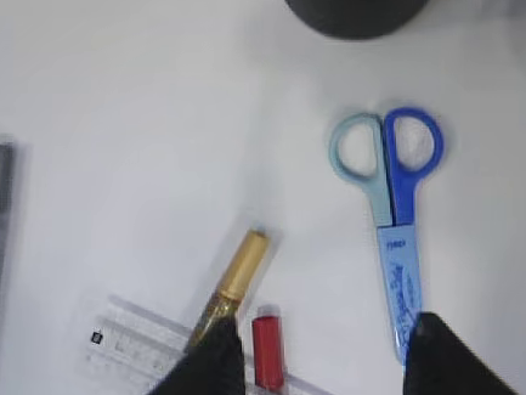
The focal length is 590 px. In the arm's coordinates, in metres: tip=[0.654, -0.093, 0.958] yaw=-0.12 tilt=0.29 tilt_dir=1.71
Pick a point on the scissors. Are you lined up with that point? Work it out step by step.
Scissors: pixel (390, 187)
Where the gripper would land: (340, 209)
Offset right in the image ≈ 0.023 m
Offset up in the image ≈ 0.011 m
Image right, in the arm's axes = (cos(yaw), sin(yaw)) = (cos(-0.12), sin(-0.12)) = (0.993, -0.120)
Image up, in the arm's axes = (-sin(yaw), cos(yaw)) = (0.120, 0.993)
Move = offset right * image right + offset up * image up = 0.023 * (0.993, -0.120) + 0.011 * (0.120, 0.993) = (0.024, 0.008) m
Target = tip + move = (0.654, -0.093) + (0.024, 0.008) = (0.678, -0.085) m
Length of the move = sqrt(0.024^2 + 0.008^2) = 0.025 m
Lined up (within 0.02 m)? 0.025 >= 0.02, so no
